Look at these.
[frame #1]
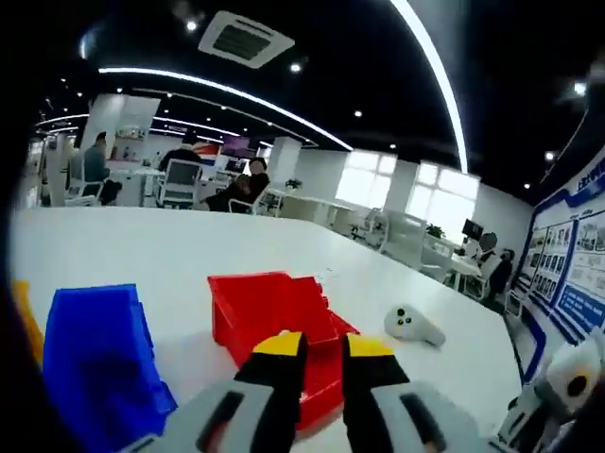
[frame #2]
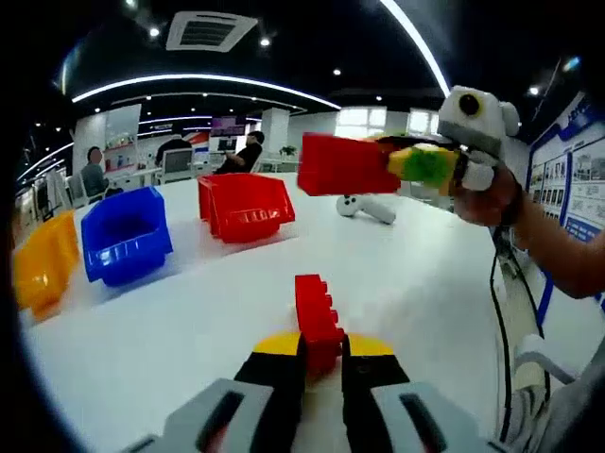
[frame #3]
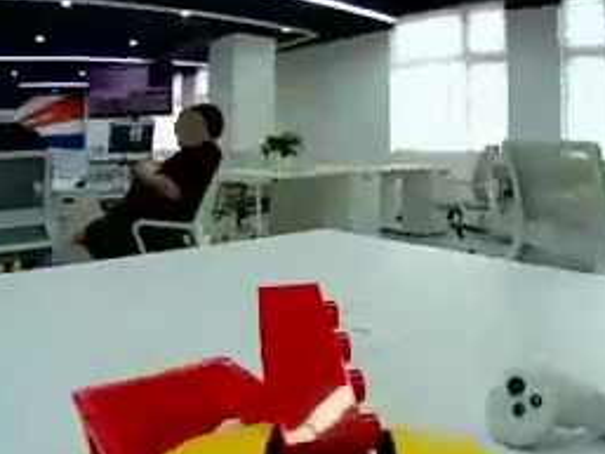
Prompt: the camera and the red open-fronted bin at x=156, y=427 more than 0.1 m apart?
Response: yes

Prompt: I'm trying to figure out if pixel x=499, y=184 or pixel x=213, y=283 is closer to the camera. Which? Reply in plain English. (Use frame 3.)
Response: Pixel x=213, y=283 is closer.

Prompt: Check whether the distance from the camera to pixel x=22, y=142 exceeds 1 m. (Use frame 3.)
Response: yes

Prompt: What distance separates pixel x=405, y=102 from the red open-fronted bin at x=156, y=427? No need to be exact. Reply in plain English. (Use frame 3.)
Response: ~5.4 m

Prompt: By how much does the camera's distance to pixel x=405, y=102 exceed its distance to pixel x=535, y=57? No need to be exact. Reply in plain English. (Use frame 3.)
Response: Roughly 1.0 m farther from the camera.

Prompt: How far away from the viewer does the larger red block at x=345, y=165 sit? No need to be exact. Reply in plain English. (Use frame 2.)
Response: It's about 0.1 m away.

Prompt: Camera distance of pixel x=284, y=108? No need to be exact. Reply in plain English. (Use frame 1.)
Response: Approximately 3.3 m.

